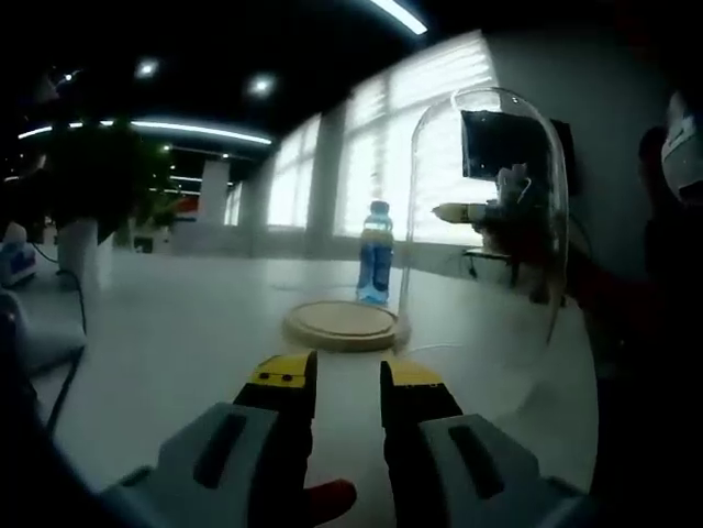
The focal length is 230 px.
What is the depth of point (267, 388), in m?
0.075
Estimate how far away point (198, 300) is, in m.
0.378
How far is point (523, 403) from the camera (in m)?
0.141
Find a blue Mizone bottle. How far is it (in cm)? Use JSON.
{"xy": [377, 235], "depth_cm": 46.7}
